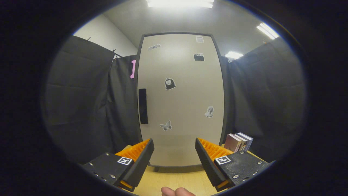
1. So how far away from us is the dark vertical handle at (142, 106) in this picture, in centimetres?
31.1 centimeters
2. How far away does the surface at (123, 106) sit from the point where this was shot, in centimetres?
88.6 centimeters
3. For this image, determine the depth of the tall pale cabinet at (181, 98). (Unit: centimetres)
31.0 centimeters
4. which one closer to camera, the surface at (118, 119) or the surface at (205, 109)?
the surface at (205, 109)
